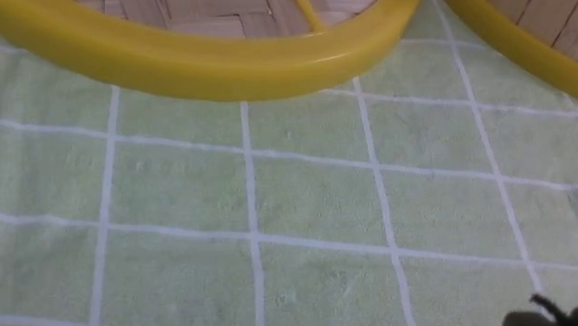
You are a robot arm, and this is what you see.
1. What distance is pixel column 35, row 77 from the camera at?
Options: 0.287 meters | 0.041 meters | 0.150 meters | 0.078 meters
0.287 meters
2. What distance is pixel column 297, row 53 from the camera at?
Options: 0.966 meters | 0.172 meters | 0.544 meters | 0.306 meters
0.306 meters
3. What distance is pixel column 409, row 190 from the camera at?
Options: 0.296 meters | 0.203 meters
0.296 meters
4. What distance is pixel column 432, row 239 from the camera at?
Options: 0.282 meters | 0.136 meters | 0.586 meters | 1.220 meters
0.282 meters
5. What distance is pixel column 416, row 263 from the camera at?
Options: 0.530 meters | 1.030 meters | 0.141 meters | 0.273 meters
0.273 meters
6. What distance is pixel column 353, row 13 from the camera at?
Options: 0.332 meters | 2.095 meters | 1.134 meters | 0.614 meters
0.332 meters
